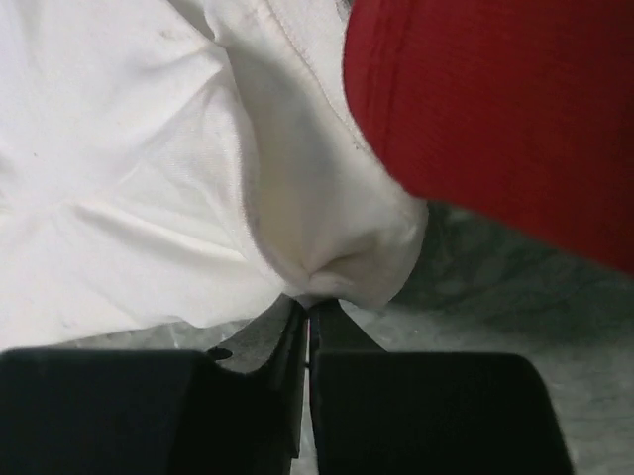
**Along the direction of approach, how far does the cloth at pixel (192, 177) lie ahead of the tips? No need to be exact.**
approximately 27 millimeters

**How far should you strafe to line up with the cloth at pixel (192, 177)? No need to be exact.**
44 millimeters left

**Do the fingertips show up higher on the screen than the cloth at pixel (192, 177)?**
no

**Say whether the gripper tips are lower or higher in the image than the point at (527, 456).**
higher

